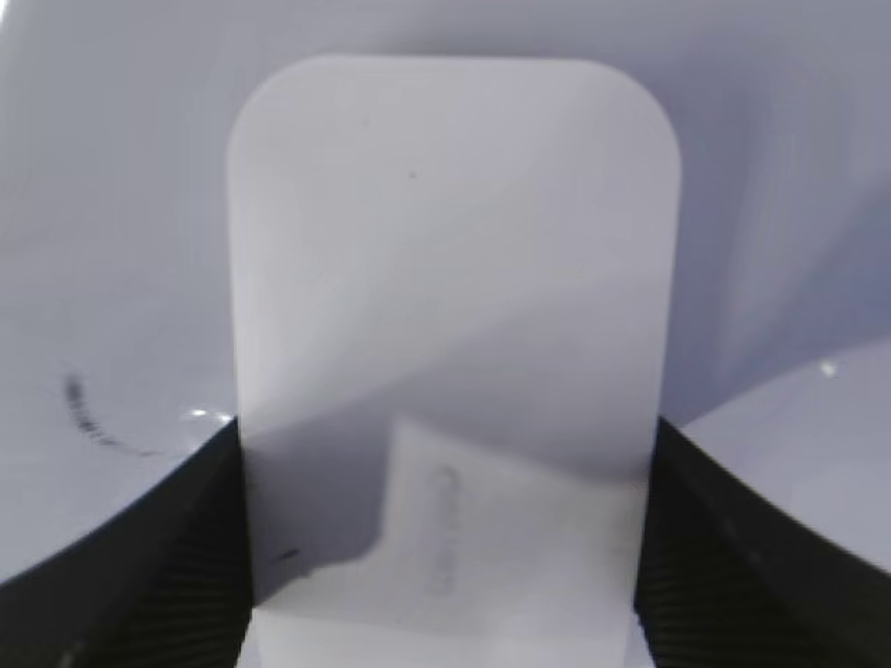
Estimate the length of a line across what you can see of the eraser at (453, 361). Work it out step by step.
Physical span ≈ 6.0 cm
Edges: (237, 361), (661, 361)
Apparent span = 661 − 237 = 424 px
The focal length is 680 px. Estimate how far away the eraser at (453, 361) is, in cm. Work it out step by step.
Distance from the camera = focal length × physical span / apparent span = 680 × 6.0 / 424 = 9.6 cm
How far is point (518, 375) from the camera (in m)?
0.10
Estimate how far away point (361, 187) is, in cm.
9.0
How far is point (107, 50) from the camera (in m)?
0.12
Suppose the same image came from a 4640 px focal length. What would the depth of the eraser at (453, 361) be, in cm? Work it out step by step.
Distance from the camera = focal length × physical span / apparent span = 4640 × 6.0 / 424 = 65.7 cm
